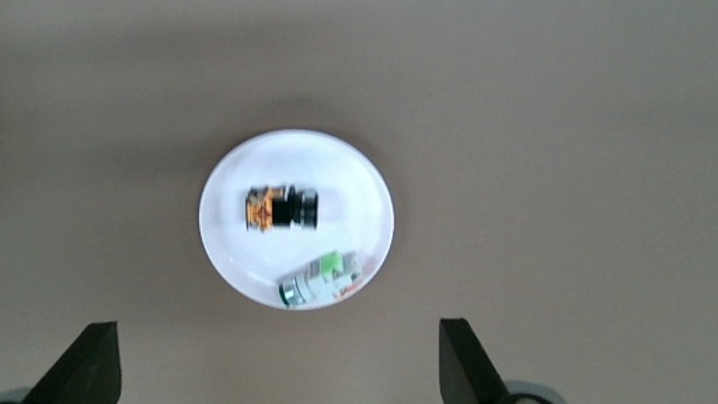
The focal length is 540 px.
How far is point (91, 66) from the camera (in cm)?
49.3
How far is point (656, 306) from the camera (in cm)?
55.2
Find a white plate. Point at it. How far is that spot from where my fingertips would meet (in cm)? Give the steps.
Where the fingertips would meet: at (278, 330), depth ≈ 16.4 cm
White plate: at (253, 260), depth ≈ 53.9 cm
Forward = object depth − fingertip depth = 53.9 − 16.4 = 37.5 cm
Right of the fingertips ≈ -5.0 cm
Down from the fingertips ≈ 6.7 cm
Total distance = √(forward² + right² + down²) = √(37.5² + (-5.0)² + 6.7²) = 38.4 cm
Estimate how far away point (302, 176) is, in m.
0.514
